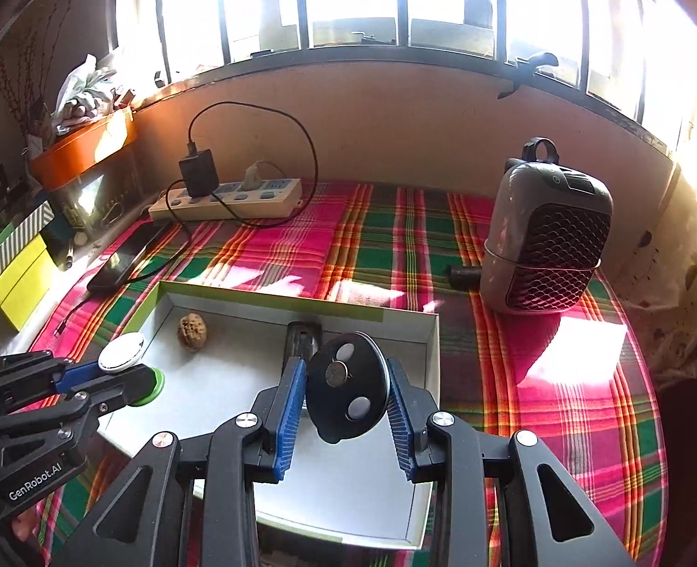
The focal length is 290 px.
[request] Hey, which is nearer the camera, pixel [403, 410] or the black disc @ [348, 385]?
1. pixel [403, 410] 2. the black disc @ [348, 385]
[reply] 1. pixel [403, 410]
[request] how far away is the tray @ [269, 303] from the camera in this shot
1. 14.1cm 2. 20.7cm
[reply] 2. 20.7cm
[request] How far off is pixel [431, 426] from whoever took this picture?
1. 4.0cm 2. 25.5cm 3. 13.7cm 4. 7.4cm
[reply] 4. 7.4cm
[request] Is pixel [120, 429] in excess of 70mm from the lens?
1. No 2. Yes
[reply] 2. Yes
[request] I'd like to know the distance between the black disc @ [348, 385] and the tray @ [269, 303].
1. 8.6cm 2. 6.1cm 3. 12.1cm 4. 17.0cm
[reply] 3. 12.1cm
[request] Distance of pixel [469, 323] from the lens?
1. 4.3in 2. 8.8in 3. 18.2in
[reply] 2. 8.8in
